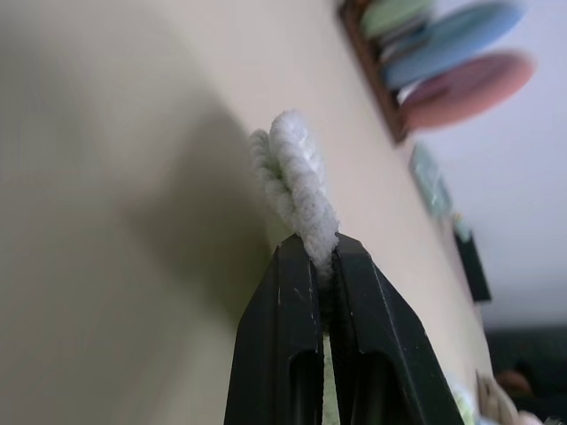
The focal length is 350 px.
pixel column 275, row 127 observed depth ... 10 centimetres
front-most of pixel column 289, row 260, pixel column 438, row 91 ... pixel column 289, row 260
farther item, pixel column 516, row 224 vs pixel column 415, row 336 ... pixel column 516, row 224
pixel column 361, row 324 depth (from camera) ... 6 centimetres
pixel column 317, row 259 camera range ... 8 centimetres
pixel column 438, row 91 / pixel column 275, row 127 distance ... 50 centimetres
